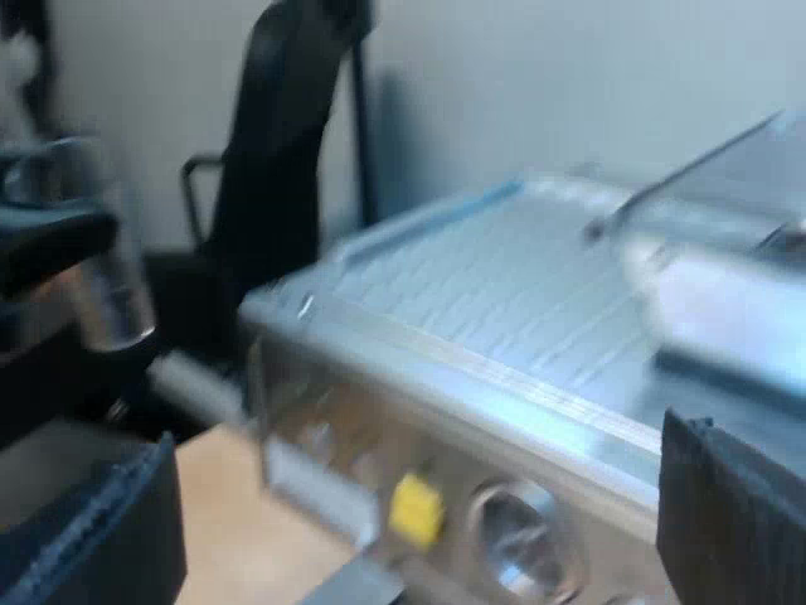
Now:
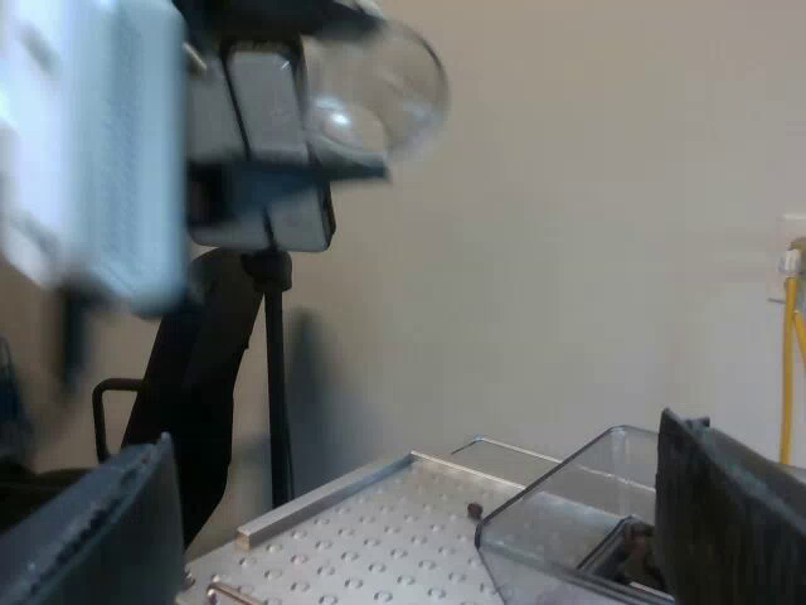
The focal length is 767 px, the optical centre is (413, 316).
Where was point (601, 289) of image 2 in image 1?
[726, 13]
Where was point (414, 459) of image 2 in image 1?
[523, 182]
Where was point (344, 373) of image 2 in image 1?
[432, 138]
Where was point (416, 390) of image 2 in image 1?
[510, 150]
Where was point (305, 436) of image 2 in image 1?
[395, 207]
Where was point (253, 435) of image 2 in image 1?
[343, 208]
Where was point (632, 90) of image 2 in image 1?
out of view
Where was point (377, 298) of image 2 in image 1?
[464, 49]
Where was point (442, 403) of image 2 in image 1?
[539, 163]
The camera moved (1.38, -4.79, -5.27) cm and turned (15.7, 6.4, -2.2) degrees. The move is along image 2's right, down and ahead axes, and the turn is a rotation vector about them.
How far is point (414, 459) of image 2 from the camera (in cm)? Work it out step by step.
Match in image 1: (523, 182)
Lens distortion: small
Corrected for the turn = (523, 182) rotated by (-15.7, -6.4, 2.2) degrees = (436, 397)
Shift in y = 397 − 459 = -62 px
Pixels from centre = 397 − 316 = 81 px
Depth = (focal length × move down − pixels from centre × move ahead) / shift = (767 × (-4.79) − 81 × (-5.27)) / (-62) = (-3673.93 − (-426.87)) / (-62) = -3247.06 / (-62) = 52.4 cm
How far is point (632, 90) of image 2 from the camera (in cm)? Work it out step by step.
Match in image 1: out of view, so can't triangulate
Depth ≈ 115.7 cm
